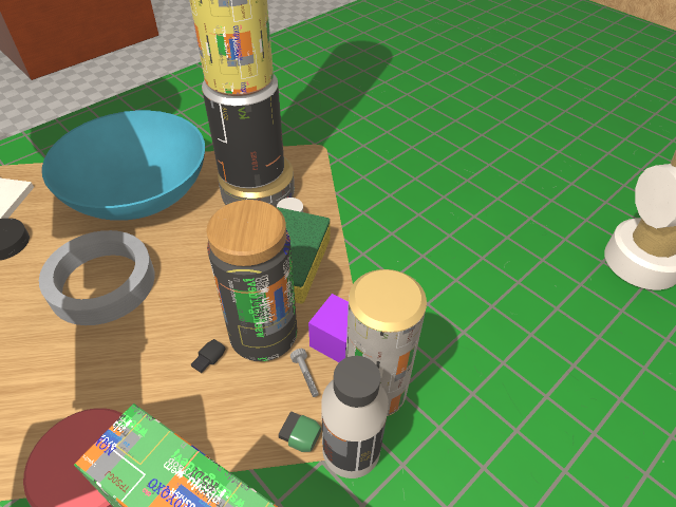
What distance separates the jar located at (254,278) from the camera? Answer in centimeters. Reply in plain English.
The jar located at (254,278) appears at a camera distance of 38.7 centimeters.
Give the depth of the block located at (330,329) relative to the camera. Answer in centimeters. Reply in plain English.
The distance between the lens and the block located at (330,329) is 45.8 centimeters.
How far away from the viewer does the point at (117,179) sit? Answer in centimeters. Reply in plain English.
The point at (117,179) appears at a camera distance of 63.7 centimeters.
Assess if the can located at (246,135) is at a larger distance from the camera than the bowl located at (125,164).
No
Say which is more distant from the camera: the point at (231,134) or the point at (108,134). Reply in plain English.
Depth comparison of the point at (231,134) and the point at (108,134): the farther is the point at (108,134).
